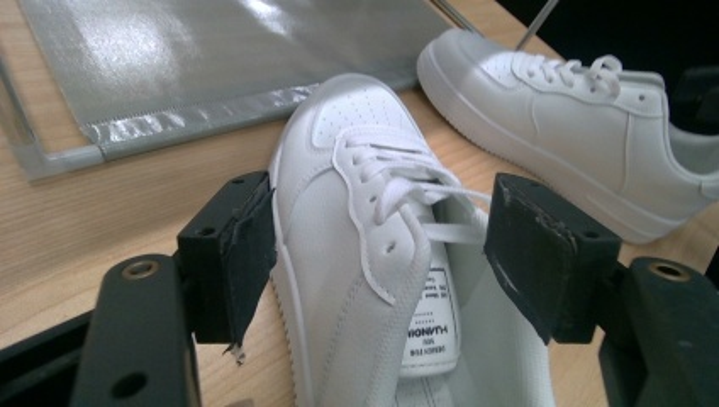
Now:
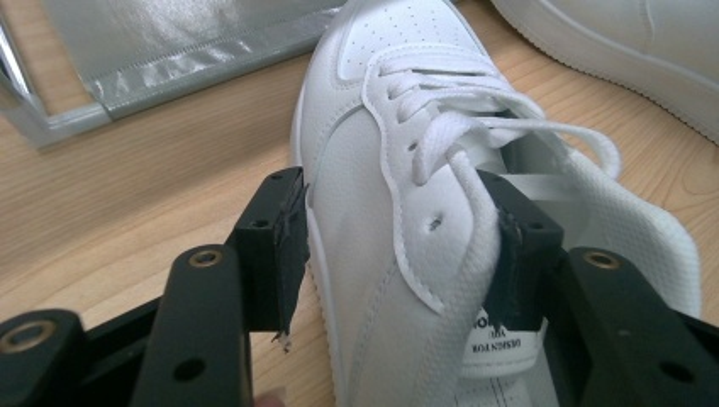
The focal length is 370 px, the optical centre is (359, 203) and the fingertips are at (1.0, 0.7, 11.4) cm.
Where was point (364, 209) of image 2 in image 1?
[333, 243]
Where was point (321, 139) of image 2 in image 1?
[298, 191]
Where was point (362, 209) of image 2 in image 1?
[331, 243]
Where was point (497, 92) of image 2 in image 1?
[430, 166]
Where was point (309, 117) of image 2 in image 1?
[287, 173]
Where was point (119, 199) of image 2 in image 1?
[106, 230]
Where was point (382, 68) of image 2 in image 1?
[348, 141]
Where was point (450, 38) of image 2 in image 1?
[396, 123]
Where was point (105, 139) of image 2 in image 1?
[96, 177]
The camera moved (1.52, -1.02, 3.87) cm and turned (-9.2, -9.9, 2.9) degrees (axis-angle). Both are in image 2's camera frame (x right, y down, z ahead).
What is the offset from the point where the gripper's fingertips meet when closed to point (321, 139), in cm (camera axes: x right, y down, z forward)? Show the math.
In image 1: (298, 191)
Lens distortion: small
With the camera's turn undone = (298, 191) rotated by (9.2, 9.9, -2.9) degrees = (360, 133)
Shift in x = 360 - 321 = 39 px
Pixels from centre = 360 - 359 = 1 px
Depth = (focal length * move right - pixels from centre * move ahead) / shift = (370 * 1.52 - 1 * 3.87) / 39 = (562.4 - 3.87) / 39 = 558.53 / 39 = 14.3 cm
Right of the camera = (x - centre x) * depth / focal length = (321 - 359) * 14.3 / 370 = -1.5 cm
Down from the camera = (y - centre y) * depth / focal length = (139 - 203) * 14.3 / 370 = -2.5 cm
Offset = (right, down, depth) - fingertips = (-1.5, -2.5, 14.3) - (1.0, 0.7, 11.4) = (-2.5, -3.2, 2.9) cm
Is that point where the fingertips would close? no
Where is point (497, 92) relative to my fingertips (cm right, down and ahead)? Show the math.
In image 1: (430, 166)
Lens distortion: small
With the camera's turn undone = (430, 166) rotated by (9.2, 9.9, -2.9) degrees = (499, 95)
Shift in y = 95 - 92 = 3 px, too small to triangulate
Depth ≈ 11.7 cm
Right of the camera = (x - centre x) * depth / focal length = (497 - 359) * 11.7 / 370 = 4.4 cm
Down from the camera = (y - centre y) * depth / focal length = (92 - 203) * 11.7 / 370 = -3.5 cm
Offset = (right, down, depth) - fingertips = (4.4, -3.5, 11.7) - (1.0, 0.7, 11.4) = (3.4, -4.2, 0.3) cm
Is that point where the fingertips would close? no
